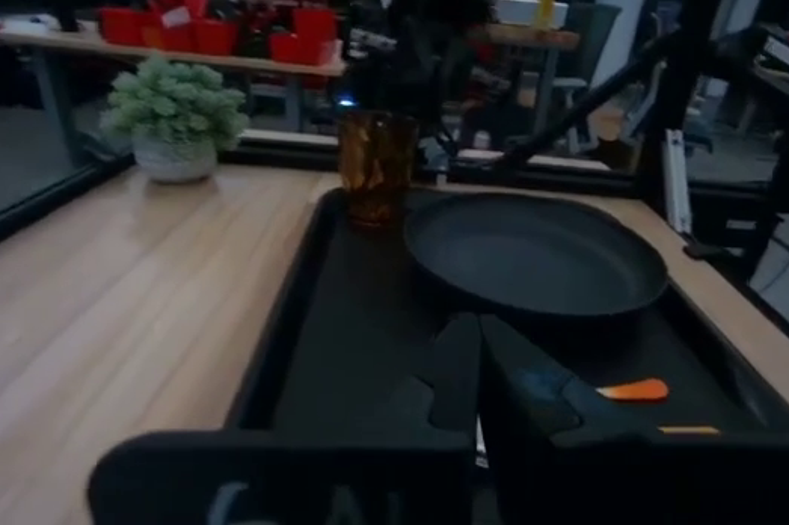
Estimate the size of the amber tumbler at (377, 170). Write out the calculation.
True size ≈ 12.7 cm
Edge pixels: (377, 110), (377, 225)
Size in pixels = 225 - 110 = 115 px
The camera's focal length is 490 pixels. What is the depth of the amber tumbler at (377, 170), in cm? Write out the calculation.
Depth = focal length · true size / size in pixels = 490 · 12.7 / 115 = 54.1 cm
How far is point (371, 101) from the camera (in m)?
0.516
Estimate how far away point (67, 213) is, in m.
0.512
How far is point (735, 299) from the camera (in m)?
0.490
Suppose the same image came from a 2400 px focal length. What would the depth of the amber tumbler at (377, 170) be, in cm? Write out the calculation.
Depth = focal length · true size / size in pixels = 2400 · 12.7 / 115 = 265.0 cm
